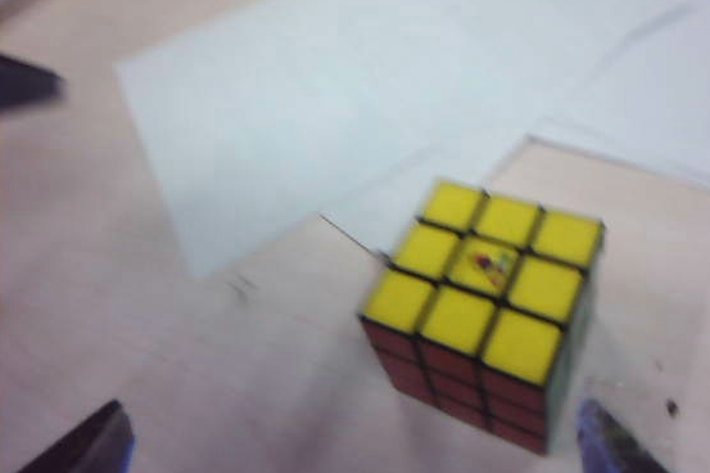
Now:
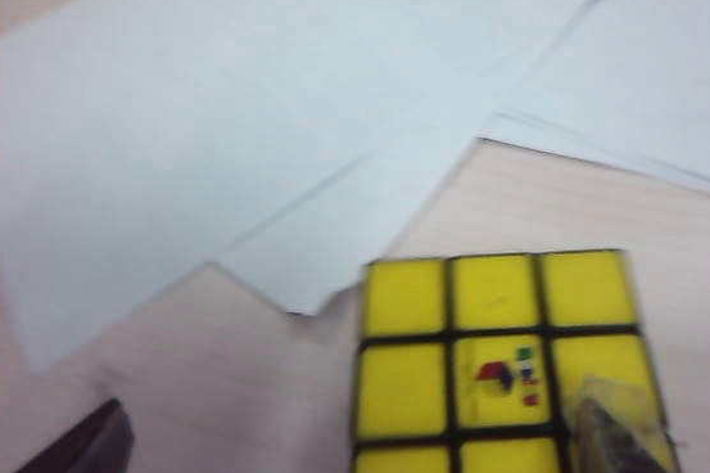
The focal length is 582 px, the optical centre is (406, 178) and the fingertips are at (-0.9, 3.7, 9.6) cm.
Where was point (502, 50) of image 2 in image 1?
[556, 70]
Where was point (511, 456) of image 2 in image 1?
[467, 303]
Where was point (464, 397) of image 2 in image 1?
[457, 265]
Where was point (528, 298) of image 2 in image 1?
[524, 230]
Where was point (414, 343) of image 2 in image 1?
[444, 230]
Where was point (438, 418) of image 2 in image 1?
[438, 270]
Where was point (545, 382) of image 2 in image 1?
[508, 276]
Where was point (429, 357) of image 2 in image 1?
[449, 240]
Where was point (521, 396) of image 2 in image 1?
[490, 277]
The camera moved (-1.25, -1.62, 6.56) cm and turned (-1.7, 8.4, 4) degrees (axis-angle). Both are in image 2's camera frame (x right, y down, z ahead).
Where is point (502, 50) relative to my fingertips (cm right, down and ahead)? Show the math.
Match in image 1: (556, 70)
Lens distortion: small
Without the rotation = (556, 70) rotated by (1.7, -8.4, -4) degrees = (460, 48)
Disparity in x = 460 - 502 = -42 px
Pixels from centre = 460 - 406 = 54 px
Depth = (focal length * move right - pixels from centre * move ahead) / disparity = (582 * (-1.25) - 54 * 6.56) / (-42) = (-727.5 - 354.24) / (-42) = -1081.74 / (-42) = 25.8 cm
Right of the camera = (x - centre x) * depth / focal length = (502 - 406) * 25.8 / 582 = 4.3 cm
Down from the camera = (y - centre y) * depth / focal length = (50 - 178) * 25.8 / 582 = -5.7 cm
Offset = (right, down, depth) - fingertips = (4.3, -5.7, 25.8) - (-0.9, 3.7, 9.6) = (5.2, -9.4, 16.2) cm
Would the fingertips close on that exact spot? no
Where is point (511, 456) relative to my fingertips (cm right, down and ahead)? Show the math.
Match in image 1: (467, 303)
Lens distortion: small
Without the rotation = (467, 303) rotated by (1.7, -8.4, -4) degrees = (389, 283)
Disparity in y = 283 - 456 = -173 px
Pixels from centre = 283 - 178 = 105 px
Depth = (focal length * move down - pixels from centre * move ahead) / disparity = (582 * (-1.62) - 105 * 6.56) / (-173) = (-942.84 - 688.8) / (-173) = -1631.64 / (-173) = 9.4 cm
Right of the camera = (x - centre x) * depth / focal length = (511 - 406) * 9.4 / 582 = 1.7 cm
Down from the camera = (y - centre y) * depth / focal length = (456 - 178) * 9.4 / 582 = 4.5 cm
Offset = (right, down, depth) - fingertips = (1.7, 4.5, 9.4) - (-0.9, 3.7, 9.6) = (2.6, 0.8, -0.2) cm
Would the fingertips close on that exact spot? maybe
